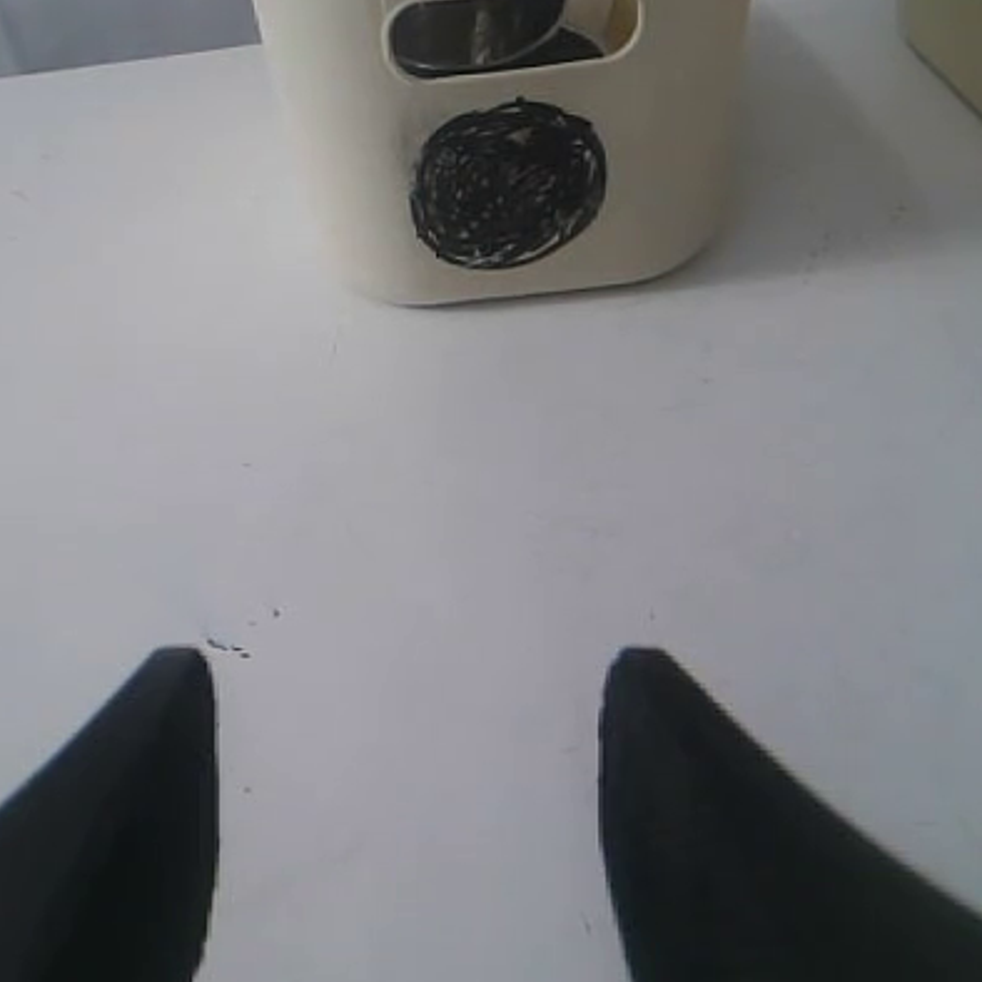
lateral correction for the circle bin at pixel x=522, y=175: right
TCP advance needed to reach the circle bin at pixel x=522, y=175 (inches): 12.1
